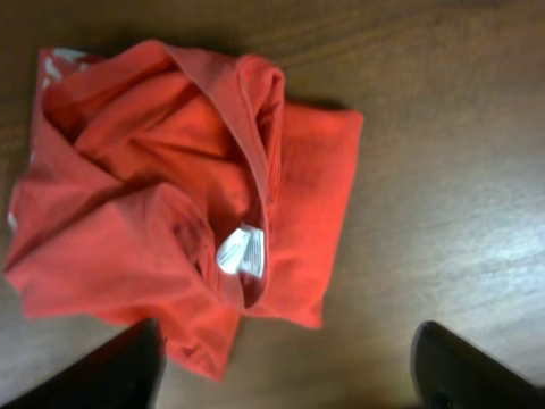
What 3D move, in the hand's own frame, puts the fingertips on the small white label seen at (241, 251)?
left: 3.1 centimetres; down: 5.8 centimetres; forward: 13.5 centimetres
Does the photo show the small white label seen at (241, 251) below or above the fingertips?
above
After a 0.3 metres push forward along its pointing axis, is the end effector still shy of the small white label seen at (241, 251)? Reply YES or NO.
NO
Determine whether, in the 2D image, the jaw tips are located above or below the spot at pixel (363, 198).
below
